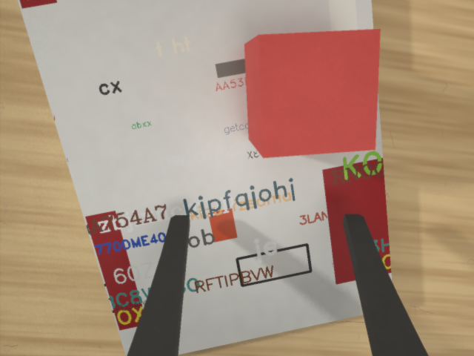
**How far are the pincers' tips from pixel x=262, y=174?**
19 millimetres

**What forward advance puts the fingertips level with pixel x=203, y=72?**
38 millimetres

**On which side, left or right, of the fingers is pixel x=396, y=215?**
right

